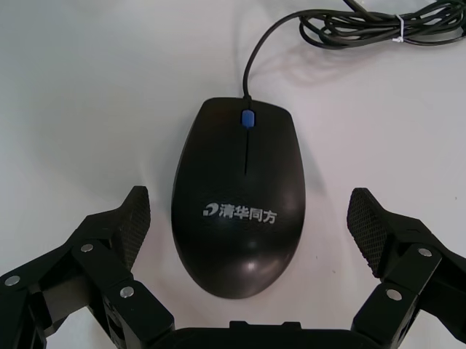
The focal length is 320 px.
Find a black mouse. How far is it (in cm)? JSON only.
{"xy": [239, 179], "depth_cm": 14.8}
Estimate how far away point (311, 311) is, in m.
0.157
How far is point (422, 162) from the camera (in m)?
0.210
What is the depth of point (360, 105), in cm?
22.7
